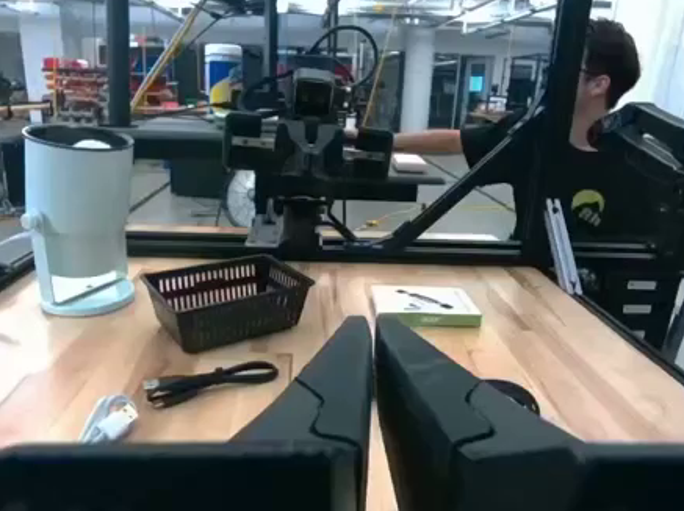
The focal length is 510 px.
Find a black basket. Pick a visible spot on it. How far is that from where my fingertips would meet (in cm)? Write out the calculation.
Where the fingertips would meet: at (374, 338), depth: about 11.0 cm
Black basket: at (226, 313), depth: about 44.1 cm
Ahead = object depth - fingertip depth = 44.1 - 11.0 = 33.1 cm
Right of the fingertips: about -9.7 cm
Down from the fingertips: about 3.6 cm
Total distance = sqrt(ahead^2 + right^2 + down^2) = sqrt(33.1^2 + (-9.7)^2 + 3.6^2) = 34.7 cm
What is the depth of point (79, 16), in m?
3.735
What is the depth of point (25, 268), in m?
0.564
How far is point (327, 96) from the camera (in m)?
0.525
